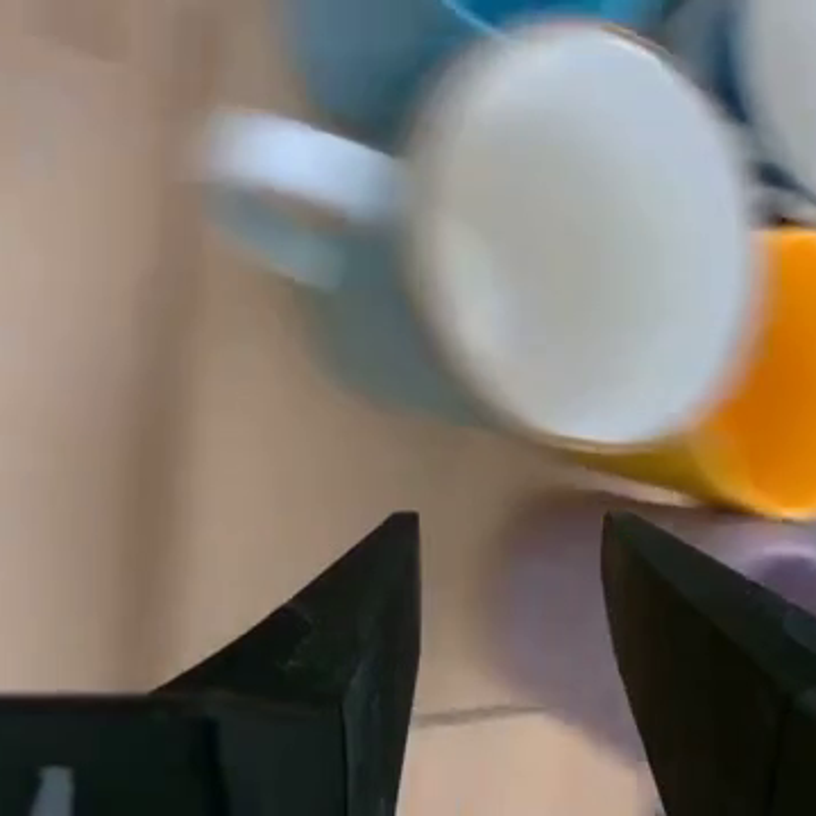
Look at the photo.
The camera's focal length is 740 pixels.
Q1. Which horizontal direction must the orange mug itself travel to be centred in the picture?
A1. Left.

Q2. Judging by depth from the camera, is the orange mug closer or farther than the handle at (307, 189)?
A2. Farther.

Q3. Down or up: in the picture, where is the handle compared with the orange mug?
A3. Up.

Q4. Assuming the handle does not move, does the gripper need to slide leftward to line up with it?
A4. Yes.

